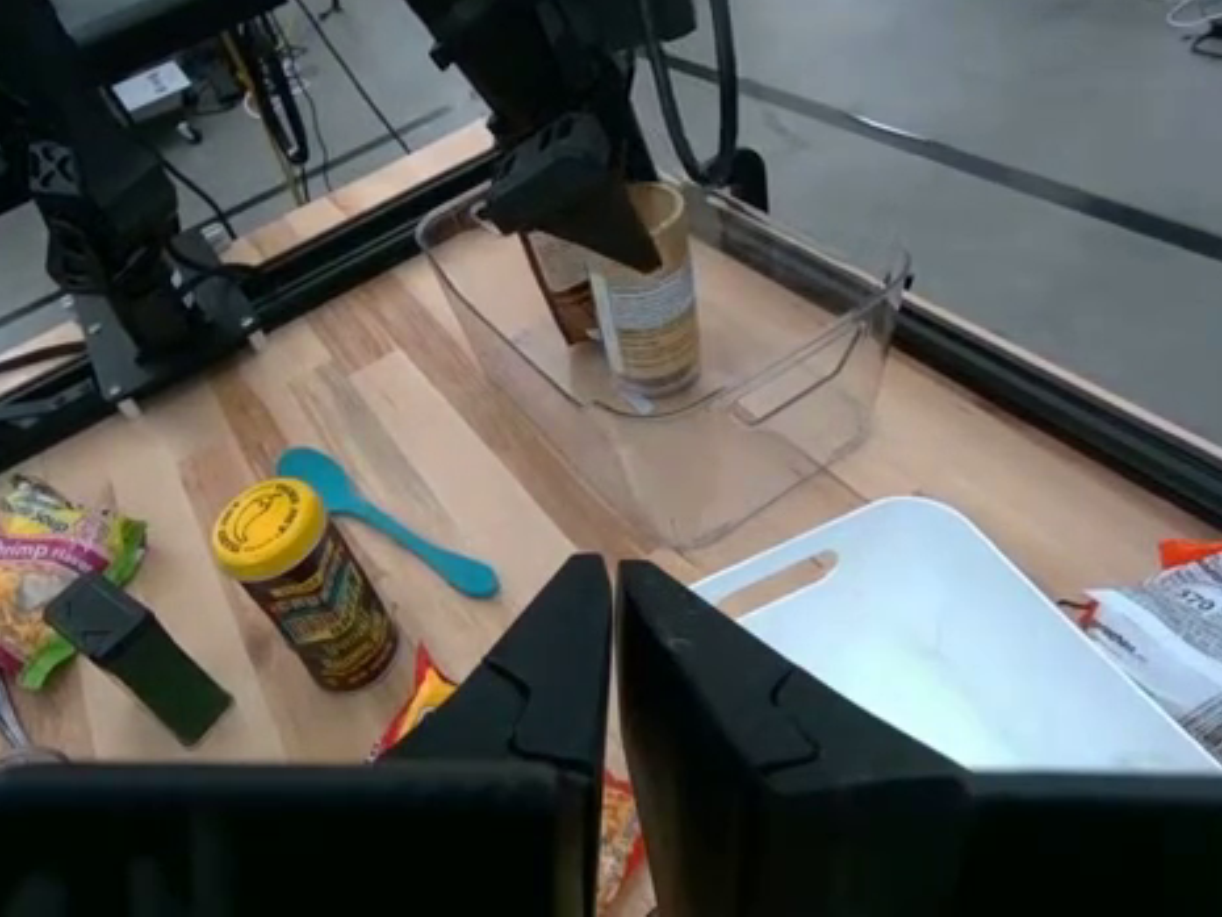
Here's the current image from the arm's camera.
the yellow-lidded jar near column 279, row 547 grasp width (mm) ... 46
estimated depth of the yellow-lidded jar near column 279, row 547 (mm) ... 354
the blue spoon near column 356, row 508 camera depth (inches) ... 20.2
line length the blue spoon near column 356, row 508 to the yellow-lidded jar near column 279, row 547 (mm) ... 159
